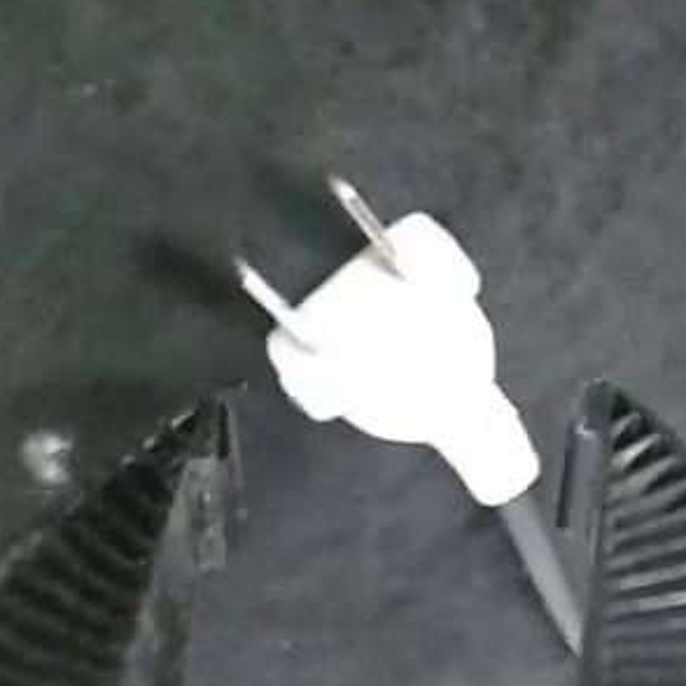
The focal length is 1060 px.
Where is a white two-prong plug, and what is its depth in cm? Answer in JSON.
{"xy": [376, 337], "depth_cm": 12.0}
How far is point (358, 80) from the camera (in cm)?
11.3
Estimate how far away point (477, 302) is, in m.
0.131
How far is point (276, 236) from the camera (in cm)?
12.0
